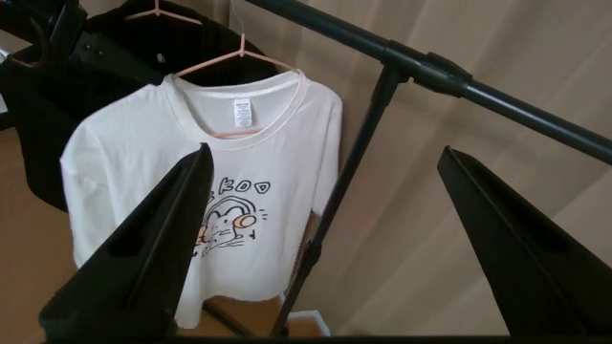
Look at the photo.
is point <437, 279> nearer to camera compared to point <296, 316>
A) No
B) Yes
B
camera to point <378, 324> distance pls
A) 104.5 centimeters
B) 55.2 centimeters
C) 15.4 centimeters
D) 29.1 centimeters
A
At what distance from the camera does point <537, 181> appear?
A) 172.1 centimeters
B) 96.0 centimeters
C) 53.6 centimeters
C
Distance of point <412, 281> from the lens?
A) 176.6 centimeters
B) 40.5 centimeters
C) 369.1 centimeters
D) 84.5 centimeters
D
